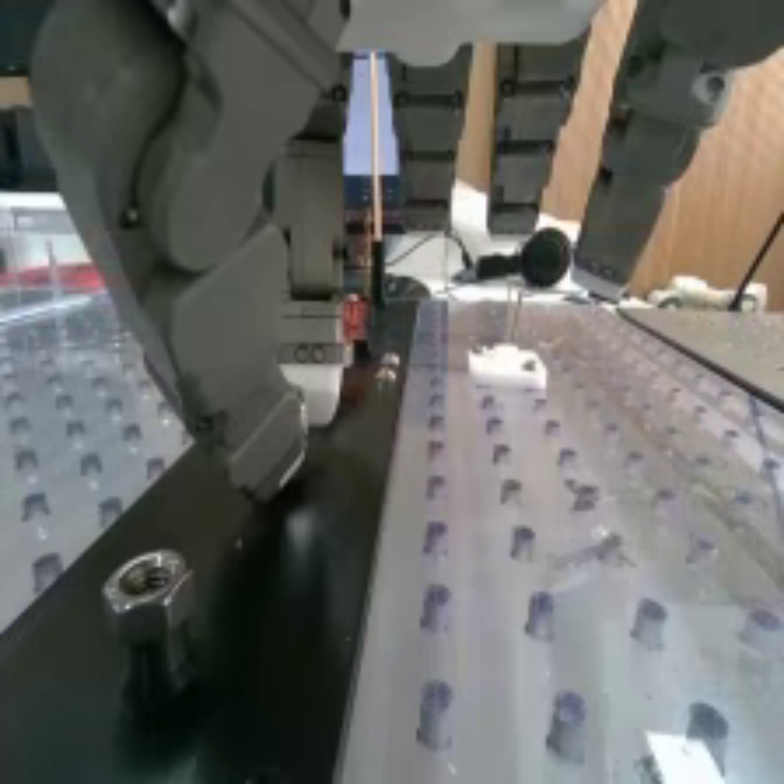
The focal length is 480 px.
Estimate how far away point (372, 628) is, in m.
0.104
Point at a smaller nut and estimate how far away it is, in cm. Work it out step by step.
Location: (152, 593)
Endpoints: (132, 561), (168, 633)
Apparent size = sqrt((168 - 132)^2 + (633 - 561)^2) = 80 px
Real size ≈ 1.3 cm
Depth = focal length * real size / apparent size = 480 * 1.3 / 80 = 7.8 cm
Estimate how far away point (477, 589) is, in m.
0.116
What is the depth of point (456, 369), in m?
0.270
